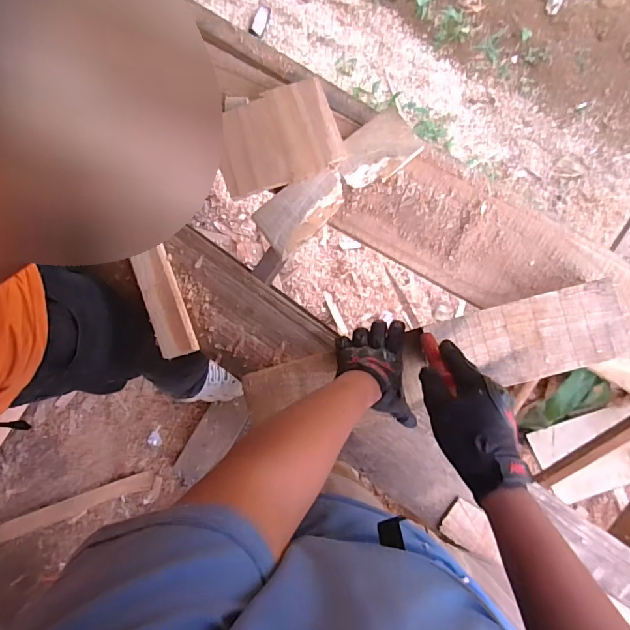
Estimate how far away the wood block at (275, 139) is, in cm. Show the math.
Opposite edges: (219, 168), (337, 128)
Actual size ≈ 20.0 cm
Size in the image = sqrt((337 - 219)^2 + (168 - 128)^2) = 125 px
Focal length ≈ 440 px
Distance = focal length * actual size / size in the image = 440 * 20.0 / 125 = 70.4 cm
